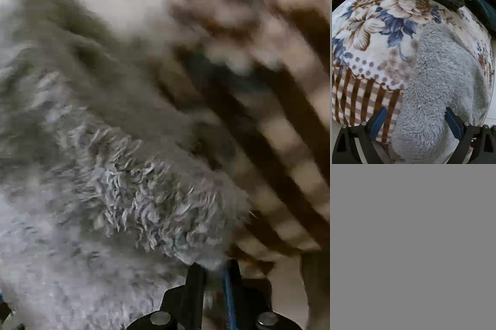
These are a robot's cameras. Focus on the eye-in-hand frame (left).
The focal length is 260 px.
(1) what is distance of the grey pants seen at column 96, row 175 to the camera
[A] 0.25 metres
[B] 0.17 metres
[C] 0.11 metres
Solution: [C] 0.11 metres
(2) I'd like the distance from the camera to the point at column 144, row 226.
[A] 0.20 metres
[B] 0.11 metres
Solution: [B] 0.11 metres
(3) How far is it from the point at column 144, row 226 over to the grey pants seen at column 96, row 175?
[A] 0.03 metres
[B] 0.02 metres
Solution: [A] 0.03 metres
(4) Distance of the point at column 304, row 107 from the lens?
[A] 0.06 metres
[B] 0.11 metres
Solution: [B] 0.11 metres
(5) Say whether the point at column 270, row 181 is located less than 0.09 metres from the camera that shot this.
[A] Yes
[B] No
Solution: [B] No
(6) How much is the distance from the point at column 118, row 166 to the point at column 270, row 181?
[A] 0.04 metres
[B] 0.09 metres
Solution: [B] 0.09 metres
(7) Range to the point at column 118, row 166?
[A] 0.11 metres
[B] 0.17 metres
Solution: [A] 0.11 metres
